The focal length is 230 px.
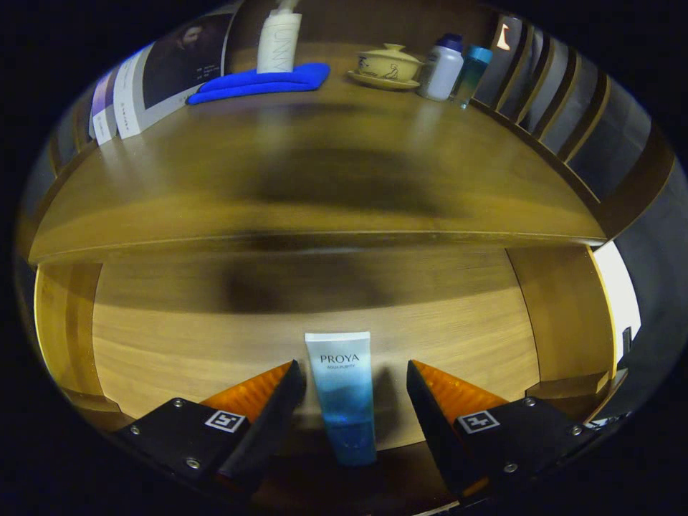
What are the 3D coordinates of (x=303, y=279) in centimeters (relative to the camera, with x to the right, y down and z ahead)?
(-3.3, 2.0, 18.8)

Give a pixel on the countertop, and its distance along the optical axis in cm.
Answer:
[319, 179], 8.7 cm

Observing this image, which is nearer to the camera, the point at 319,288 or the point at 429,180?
the point at 429,180

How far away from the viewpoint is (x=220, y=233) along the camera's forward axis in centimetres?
6.9

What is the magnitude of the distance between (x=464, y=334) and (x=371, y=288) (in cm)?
9.6

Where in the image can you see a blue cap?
(450, 42)

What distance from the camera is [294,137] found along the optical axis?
0.11m

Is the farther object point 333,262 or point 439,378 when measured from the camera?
point 333,262

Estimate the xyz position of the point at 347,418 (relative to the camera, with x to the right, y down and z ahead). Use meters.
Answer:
(0.001, 0.121, 0.120)

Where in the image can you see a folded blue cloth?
(262, 82)

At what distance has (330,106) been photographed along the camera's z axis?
0.463 ft

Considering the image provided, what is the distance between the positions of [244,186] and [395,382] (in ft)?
0.57

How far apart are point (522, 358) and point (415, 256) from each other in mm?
167

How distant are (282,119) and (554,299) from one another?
0.930ft

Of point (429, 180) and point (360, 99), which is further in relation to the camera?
point (360, 99)

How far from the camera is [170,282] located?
170mm

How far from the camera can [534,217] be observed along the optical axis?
0.10m

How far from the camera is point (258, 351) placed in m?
0.15

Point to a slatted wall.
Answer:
(563,100)

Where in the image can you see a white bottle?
[279, 39]

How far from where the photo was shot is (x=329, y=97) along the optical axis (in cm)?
15.6

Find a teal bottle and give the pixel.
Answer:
[474, 72]

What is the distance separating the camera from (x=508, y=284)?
20.6 centimetres
